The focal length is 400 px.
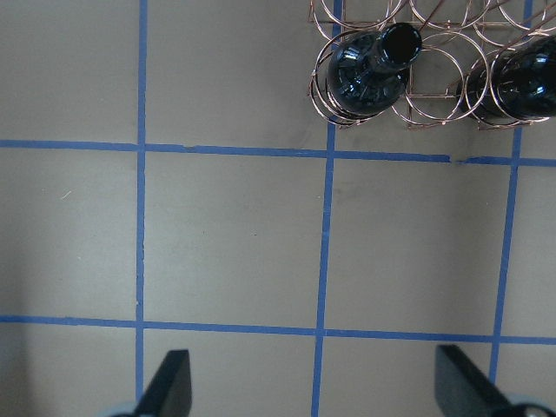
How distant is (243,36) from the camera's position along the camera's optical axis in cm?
50.7

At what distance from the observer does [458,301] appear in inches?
21.33

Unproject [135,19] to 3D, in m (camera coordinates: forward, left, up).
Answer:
(0.506, 0.187, 0.235)

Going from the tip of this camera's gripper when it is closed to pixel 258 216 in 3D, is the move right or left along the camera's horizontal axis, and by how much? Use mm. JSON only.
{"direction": "left", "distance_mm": 44}

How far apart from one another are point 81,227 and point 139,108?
17.7cm

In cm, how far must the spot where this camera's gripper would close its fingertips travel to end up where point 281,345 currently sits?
41.4

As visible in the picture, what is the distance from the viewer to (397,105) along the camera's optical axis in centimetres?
51.4

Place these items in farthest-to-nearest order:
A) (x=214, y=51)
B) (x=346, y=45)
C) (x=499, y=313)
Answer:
(x=499, y=313), (x=214, y=51), (x=346, y=45)

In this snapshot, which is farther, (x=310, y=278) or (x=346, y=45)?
(x=310, y=278)

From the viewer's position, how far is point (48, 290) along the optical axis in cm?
54.7

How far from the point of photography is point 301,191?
1.733ft

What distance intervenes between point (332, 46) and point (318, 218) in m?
0.22

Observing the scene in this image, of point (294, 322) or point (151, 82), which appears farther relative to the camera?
point (294, 322)

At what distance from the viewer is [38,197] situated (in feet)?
1.75

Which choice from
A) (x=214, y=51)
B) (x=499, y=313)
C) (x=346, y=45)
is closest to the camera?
(x=346, y=45)

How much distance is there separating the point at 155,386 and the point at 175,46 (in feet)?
1.57

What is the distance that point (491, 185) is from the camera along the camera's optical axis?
0.52m

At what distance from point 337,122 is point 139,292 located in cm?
34.5

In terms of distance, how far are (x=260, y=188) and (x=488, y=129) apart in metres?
0.30

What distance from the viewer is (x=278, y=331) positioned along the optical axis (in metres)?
0.55

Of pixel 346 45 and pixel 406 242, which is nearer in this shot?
pixel 346 45

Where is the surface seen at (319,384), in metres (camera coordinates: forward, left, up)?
(0.558, -0.050, -0.248)

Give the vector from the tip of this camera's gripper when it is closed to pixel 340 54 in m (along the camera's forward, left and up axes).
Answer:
(0.190, -0.039, 0.192)

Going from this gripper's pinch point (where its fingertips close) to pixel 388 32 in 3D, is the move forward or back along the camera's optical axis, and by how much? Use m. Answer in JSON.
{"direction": "forward", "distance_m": 0.100}

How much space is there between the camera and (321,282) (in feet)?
1.78

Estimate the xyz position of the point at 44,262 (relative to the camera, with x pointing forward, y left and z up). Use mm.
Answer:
(542, 323, -77)

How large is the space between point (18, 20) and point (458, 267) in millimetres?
655
